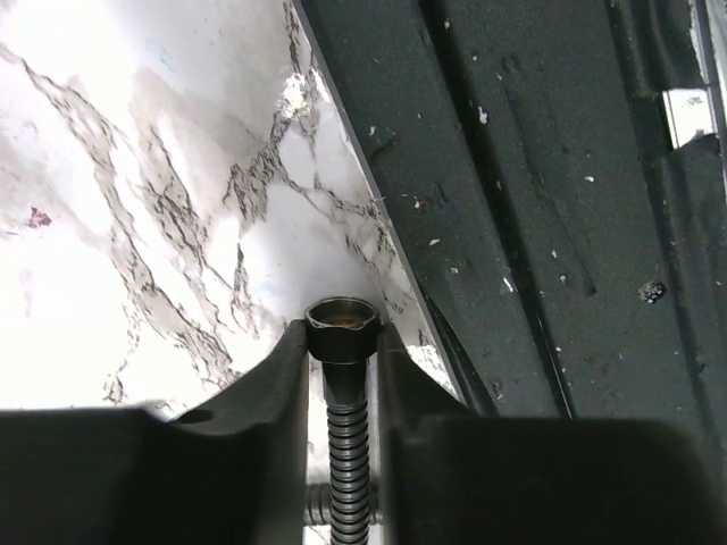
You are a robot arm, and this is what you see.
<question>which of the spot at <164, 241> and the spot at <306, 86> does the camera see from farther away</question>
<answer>the spot at <164, 241></answer>
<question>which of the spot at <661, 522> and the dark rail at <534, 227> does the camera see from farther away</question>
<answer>the dark rail at <534, 227></answer>
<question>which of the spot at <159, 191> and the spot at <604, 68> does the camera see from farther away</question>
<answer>the spot at <159, 191></answer>
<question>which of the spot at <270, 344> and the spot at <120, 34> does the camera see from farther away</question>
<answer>the spot at <270, 344></answer>
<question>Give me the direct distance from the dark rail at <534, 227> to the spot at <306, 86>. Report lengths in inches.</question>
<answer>3.2 inches</answer>
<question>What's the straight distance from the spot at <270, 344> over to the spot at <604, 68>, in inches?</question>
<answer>5.2 inches</answer>
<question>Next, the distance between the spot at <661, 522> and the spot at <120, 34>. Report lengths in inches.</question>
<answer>6.3 inches</answer>
